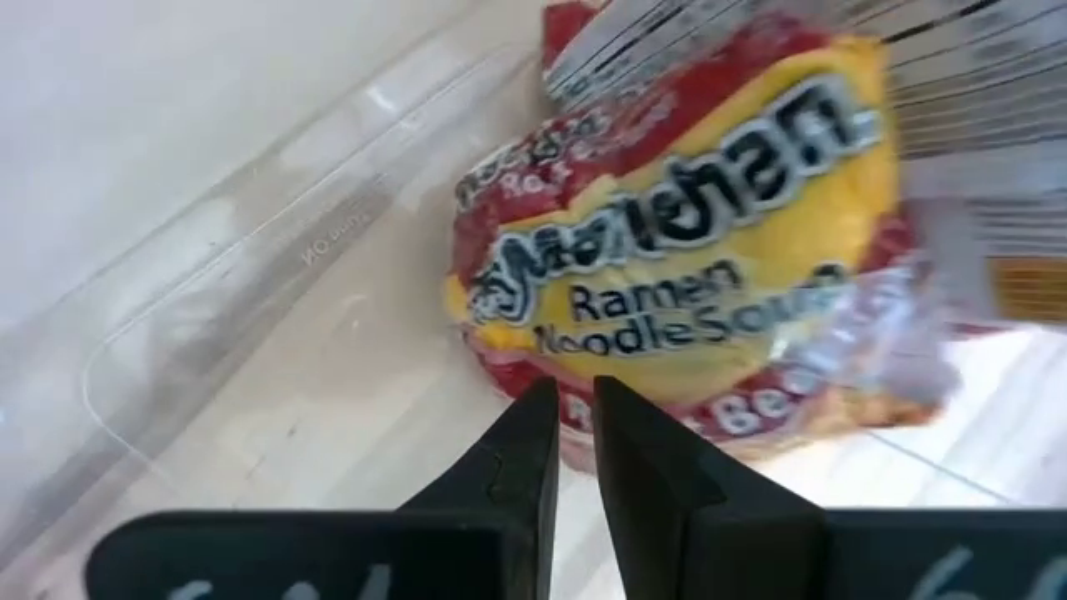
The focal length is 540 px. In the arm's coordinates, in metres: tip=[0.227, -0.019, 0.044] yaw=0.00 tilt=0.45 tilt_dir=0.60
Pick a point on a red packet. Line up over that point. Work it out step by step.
Red packet: pixel (699, 250)
Where the gripper would land: (554, 379)
Error right in the picture ~ 0.017 m
Error up in the picture ~ 0.029 m
Picture right, in the arm's axes = (cos(yaw), sin(yaw)) = (cos(0.00), sin(0.00)) = (1.000, 0.000)
Picture up, in the arm's axes = (-sin(yaw), cos(yaw)) = (0.000, 1.000)
Move = error right * picture right + error up * picture up = 0.017 * (1.000, 0.000) + 0.029 * (0.000, 1.000) = (0.017, 0.029) m
Goal = tip + move = (0.227, -0.019) + (0.017, 0.029) = (0.244, 0.010) m
Length of the move = sqrt(0.017**2 + 0.029**2) = 0.034 m
Lined up before the move (within 0.02 m)? 0.034 >= 0.02, so no
